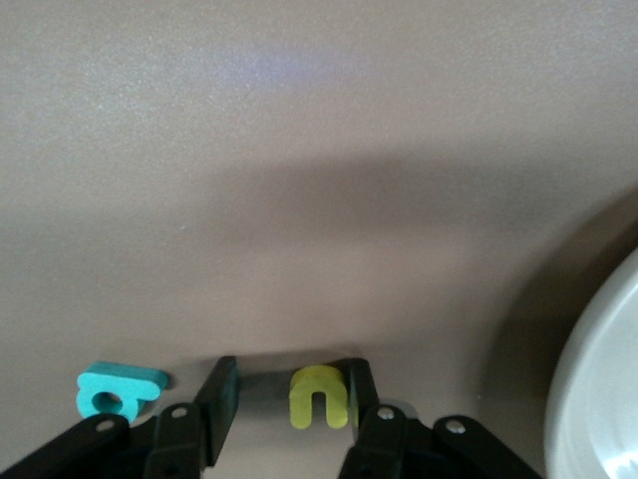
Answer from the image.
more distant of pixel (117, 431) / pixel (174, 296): Pixel (174, 296).
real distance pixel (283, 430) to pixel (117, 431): 75 millimetres.
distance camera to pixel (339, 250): 144 millimetres.
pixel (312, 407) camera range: 159 millimetres.
